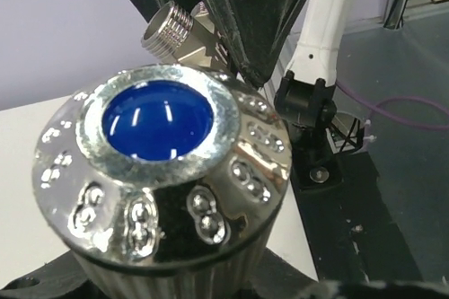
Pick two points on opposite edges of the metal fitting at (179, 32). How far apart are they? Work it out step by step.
True size ≈ 2.9 cm
Opposite edges: (147, 28), (219, 38)
Apparent size = √((219 - 147)² + (38 - 28)²) = 73 px
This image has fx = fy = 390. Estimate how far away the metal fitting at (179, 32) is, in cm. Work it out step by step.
Depth = focal length · true size / apparent size = 390 · 2.9 / 73 = 15.5 cm
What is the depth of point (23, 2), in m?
0.75
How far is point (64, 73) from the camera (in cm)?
88.8
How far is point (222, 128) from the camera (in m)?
0.06
